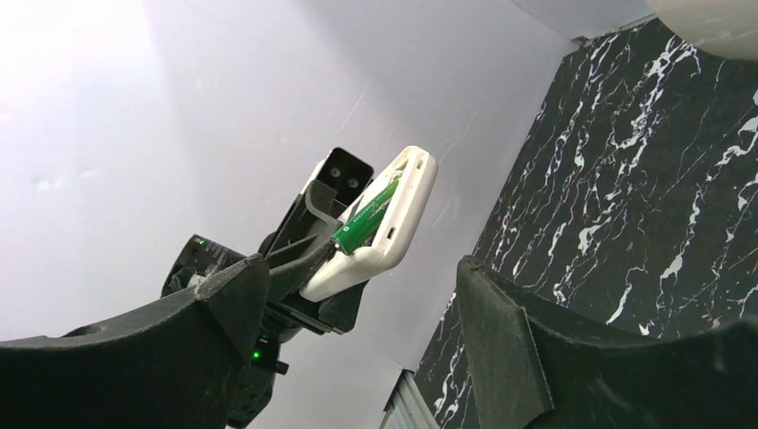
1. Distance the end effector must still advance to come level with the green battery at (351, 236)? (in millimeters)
6 millimeters
